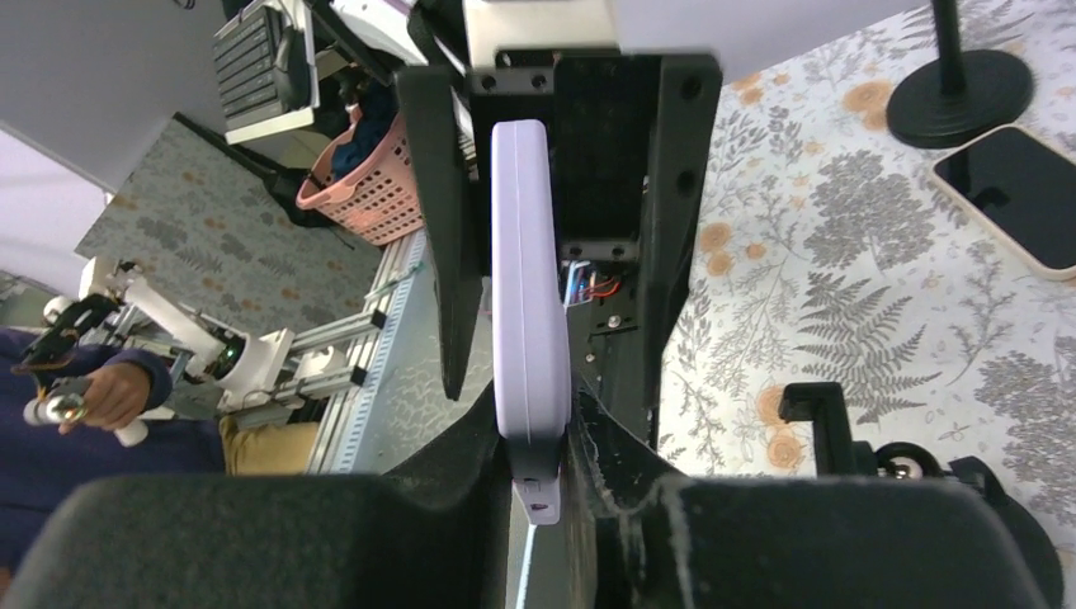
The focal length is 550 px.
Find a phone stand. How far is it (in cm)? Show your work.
Position in the image: (962, 95)
Opposite edges: (920, 67), (1021, 111)
Apparent size = sqrt((1021 - 920)^2 + (111 - 67)^2) = 110 px
Actual size: about 10.3 cm
Depth = focal length * actual size / apparent size = 550 * 10.3 / 110 = 51.5 cm
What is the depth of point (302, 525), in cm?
3.2
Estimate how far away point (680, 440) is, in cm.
51.4
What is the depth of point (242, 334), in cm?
104.3
